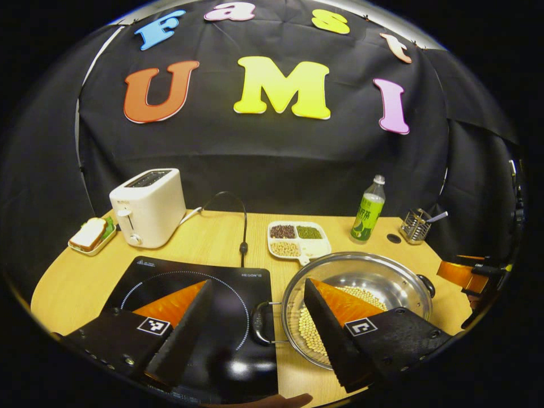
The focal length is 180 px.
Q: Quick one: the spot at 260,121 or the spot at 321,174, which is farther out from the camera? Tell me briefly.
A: Farther: the spot at 321,174
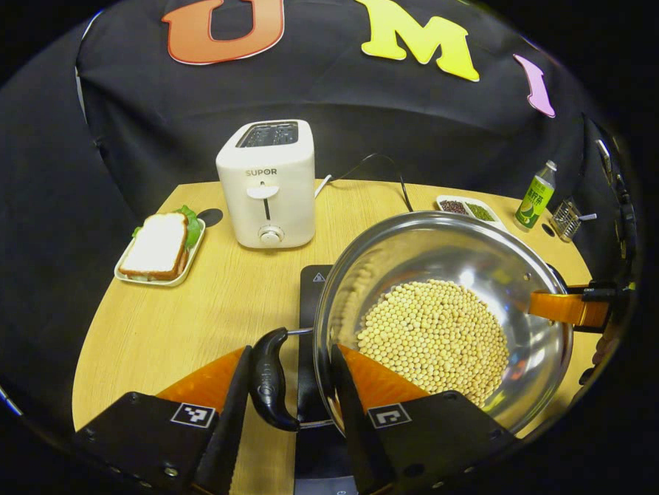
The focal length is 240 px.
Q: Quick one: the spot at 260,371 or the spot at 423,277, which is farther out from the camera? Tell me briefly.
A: Farther: the spot at 423,277
